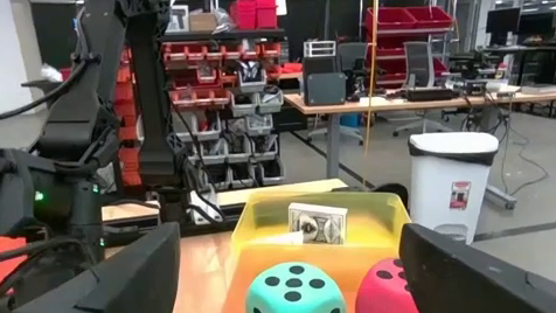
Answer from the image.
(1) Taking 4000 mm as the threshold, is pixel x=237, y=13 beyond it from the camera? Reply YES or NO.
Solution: NO
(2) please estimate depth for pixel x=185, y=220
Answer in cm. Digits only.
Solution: 64.6
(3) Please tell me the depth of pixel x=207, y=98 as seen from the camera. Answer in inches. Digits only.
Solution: 85.5
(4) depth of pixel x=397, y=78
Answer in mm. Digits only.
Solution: 4410
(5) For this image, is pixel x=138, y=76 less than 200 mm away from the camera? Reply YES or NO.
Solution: NO
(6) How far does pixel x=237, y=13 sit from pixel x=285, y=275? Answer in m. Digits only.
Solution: 1.967
